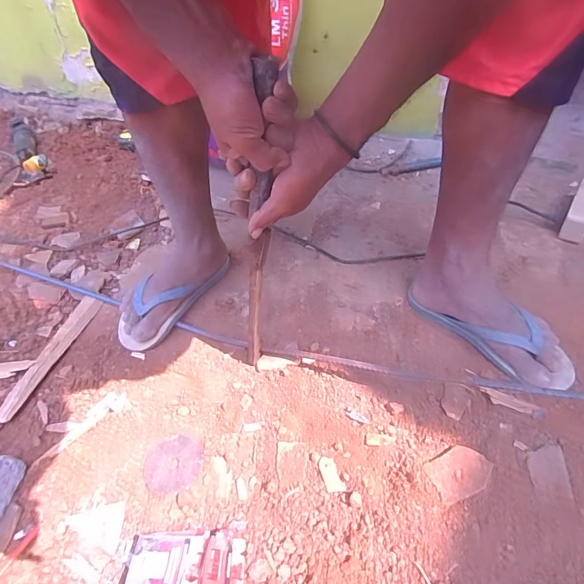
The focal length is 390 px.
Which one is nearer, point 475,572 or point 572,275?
point 475,572

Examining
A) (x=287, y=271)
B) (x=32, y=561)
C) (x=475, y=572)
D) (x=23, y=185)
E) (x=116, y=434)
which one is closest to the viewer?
(x=475, y=572)

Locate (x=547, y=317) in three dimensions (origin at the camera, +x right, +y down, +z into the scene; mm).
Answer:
(419, 42, 645)

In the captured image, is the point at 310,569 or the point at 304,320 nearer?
the point at 310,569

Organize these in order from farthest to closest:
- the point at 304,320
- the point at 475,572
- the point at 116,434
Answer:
1. the point at 304,320
2. the point at 116,434
3. the point at 475,572

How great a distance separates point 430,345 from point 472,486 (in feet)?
0.718

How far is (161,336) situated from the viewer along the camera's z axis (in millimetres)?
668

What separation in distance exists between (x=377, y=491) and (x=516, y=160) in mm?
445

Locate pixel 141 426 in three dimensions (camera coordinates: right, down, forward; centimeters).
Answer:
(-21.5, 19.2, 55.9)

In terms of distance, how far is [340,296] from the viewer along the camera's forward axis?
2.364ft

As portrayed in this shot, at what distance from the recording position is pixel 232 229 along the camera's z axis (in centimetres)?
90.4

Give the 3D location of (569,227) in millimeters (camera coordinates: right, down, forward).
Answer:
(529, -123, 749)

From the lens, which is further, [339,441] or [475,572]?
[339,441]

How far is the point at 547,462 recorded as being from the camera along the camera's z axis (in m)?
0.480

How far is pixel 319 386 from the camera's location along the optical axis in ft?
1.912

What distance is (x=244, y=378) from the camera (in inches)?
24.11

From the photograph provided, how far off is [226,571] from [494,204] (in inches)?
21.65

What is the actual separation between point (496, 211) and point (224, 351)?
458 mm

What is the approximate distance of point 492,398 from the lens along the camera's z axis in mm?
547

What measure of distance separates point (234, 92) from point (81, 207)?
2.716 ft

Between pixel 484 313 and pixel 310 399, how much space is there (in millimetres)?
286

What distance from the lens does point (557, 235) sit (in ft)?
2.546

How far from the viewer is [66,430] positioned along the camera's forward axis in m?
0.568
